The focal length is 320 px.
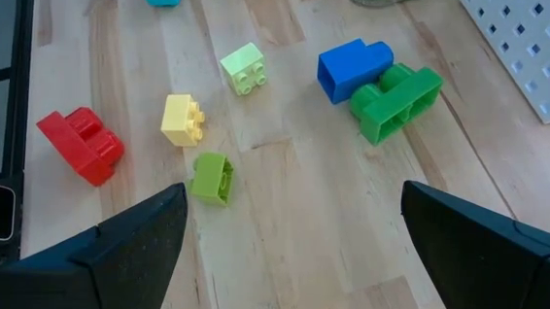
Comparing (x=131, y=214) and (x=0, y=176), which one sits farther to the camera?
(x=0, y=176)

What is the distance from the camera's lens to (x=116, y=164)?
0.267 metres

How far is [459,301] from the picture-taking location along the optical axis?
0.082 meters

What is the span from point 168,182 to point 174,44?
143mm

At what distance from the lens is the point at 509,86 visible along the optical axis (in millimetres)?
261

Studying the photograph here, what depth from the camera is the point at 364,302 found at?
0.700 feet

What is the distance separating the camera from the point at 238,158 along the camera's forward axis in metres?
0.260

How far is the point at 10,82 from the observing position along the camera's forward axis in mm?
312

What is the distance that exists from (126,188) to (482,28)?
33.8 centimetres

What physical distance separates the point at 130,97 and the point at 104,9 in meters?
0.127

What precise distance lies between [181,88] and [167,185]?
0.092 metres

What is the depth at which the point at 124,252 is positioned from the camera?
0.225 ft

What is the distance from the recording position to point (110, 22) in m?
0.330

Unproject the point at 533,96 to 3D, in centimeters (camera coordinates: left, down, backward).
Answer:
(-20.3, -4.5, -24.5)

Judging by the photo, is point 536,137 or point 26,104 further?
point 26,104

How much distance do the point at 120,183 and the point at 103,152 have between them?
0.029 metres

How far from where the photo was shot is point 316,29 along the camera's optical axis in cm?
30.2

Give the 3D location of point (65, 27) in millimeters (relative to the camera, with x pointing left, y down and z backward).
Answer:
(226, -137, -333)

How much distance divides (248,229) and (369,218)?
90 millimetres

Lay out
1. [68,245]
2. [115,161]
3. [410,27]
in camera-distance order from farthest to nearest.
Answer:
[410,27]
[115,161]
[68,245]

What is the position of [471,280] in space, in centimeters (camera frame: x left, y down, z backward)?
(-4.8, 3.0, -7.7)

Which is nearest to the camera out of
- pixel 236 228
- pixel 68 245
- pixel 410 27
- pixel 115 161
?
pixel 68 245
